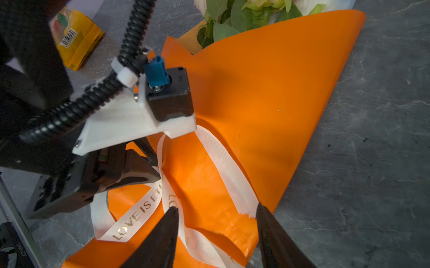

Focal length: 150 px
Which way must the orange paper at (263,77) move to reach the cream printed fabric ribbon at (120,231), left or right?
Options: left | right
left
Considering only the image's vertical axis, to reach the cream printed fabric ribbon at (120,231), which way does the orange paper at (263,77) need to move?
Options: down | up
down
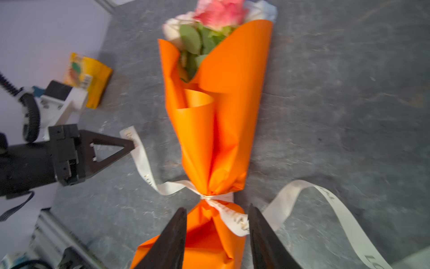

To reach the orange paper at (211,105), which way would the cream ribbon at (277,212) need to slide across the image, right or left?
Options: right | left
left
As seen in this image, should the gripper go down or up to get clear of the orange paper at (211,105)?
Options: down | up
down
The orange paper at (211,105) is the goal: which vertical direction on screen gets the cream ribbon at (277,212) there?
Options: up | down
up
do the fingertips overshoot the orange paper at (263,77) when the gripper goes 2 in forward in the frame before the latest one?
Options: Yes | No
No
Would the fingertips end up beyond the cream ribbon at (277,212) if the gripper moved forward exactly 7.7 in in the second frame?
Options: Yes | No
Yes
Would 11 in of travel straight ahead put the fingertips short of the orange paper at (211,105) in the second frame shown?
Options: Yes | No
No
